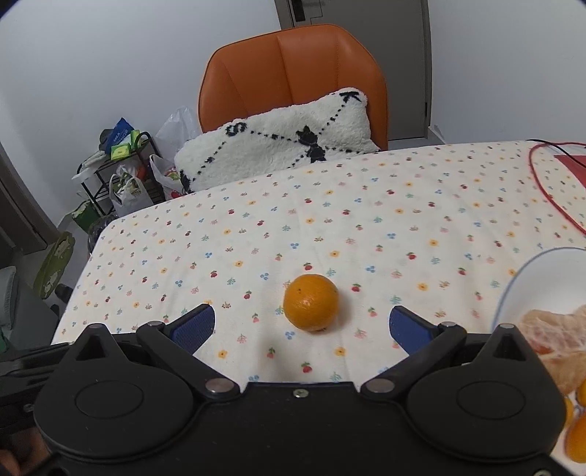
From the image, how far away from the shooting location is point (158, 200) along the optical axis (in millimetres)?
1711

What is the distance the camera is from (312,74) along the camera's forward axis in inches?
24.71

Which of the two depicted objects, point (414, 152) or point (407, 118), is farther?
point (407, 118)

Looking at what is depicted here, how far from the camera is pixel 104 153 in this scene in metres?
1.440

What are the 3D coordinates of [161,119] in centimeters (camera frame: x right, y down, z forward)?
(-92.5, -80.7, 151.1)

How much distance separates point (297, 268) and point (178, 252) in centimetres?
13.8

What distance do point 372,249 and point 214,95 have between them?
58.0 centimetres

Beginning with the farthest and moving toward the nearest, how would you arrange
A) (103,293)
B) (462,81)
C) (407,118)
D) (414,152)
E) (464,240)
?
(407,118) > (462,81) > (414,152) > (103,293) > (464,240)

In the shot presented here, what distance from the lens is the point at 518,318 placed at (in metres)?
0.138

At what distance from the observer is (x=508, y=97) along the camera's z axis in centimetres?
77.6

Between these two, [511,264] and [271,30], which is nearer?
[511,264]

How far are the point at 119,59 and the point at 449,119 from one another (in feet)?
6.891

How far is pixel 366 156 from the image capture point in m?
0.334

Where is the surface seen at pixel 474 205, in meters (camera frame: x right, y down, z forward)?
(0.181, -0.037, 0.243)

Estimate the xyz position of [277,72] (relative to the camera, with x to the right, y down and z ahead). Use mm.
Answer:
(-63, -451, 628)

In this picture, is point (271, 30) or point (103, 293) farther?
point (271, 30)

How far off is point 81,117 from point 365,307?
2.230 metres

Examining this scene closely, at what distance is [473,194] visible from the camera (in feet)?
0.831

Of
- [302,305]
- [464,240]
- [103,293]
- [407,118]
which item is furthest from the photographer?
[407,118]

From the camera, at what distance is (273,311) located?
209 mm

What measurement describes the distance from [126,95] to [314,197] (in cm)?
180.7

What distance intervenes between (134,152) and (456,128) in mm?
1985

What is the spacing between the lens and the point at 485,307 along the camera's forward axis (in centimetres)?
16.9
